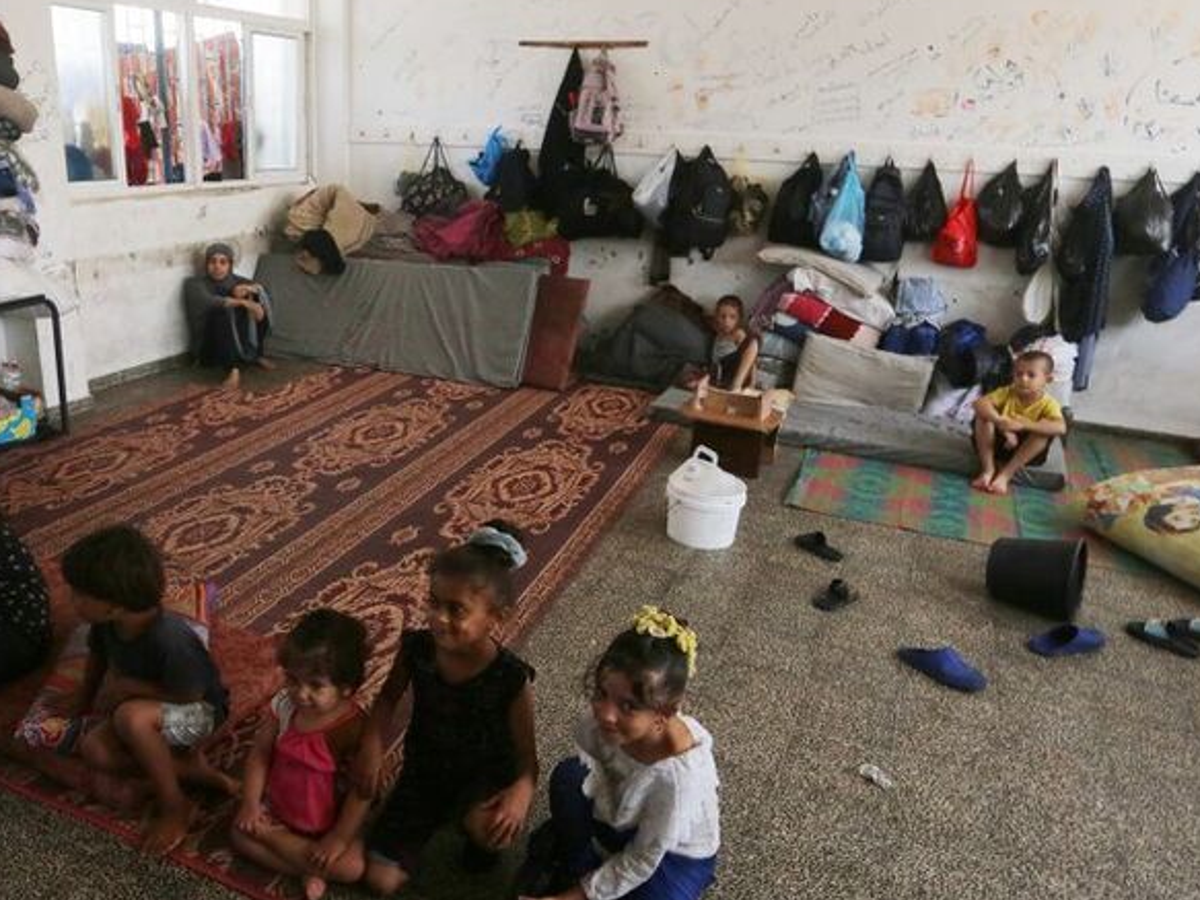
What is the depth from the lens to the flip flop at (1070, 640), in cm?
292.0
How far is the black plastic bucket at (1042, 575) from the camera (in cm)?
310.5
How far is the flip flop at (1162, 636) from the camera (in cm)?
298.6
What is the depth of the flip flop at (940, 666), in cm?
276.6
